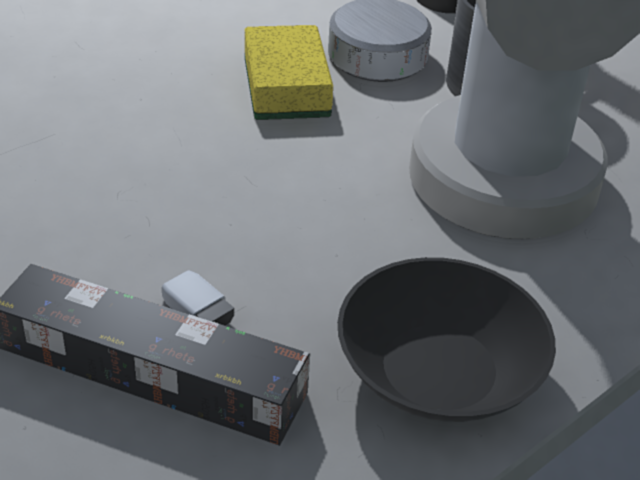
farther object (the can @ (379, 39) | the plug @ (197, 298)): the can
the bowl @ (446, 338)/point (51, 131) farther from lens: point (51, 131)
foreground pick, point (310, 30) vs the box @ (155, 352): the box @ (155, 352)
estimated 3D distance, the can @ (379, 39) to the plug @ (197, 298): 308 mm
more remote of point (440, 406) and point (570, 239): point (570, 239)
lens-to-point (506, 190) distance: 713 mm
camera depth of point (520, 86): 679 mm
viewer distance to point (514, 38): 632 mm
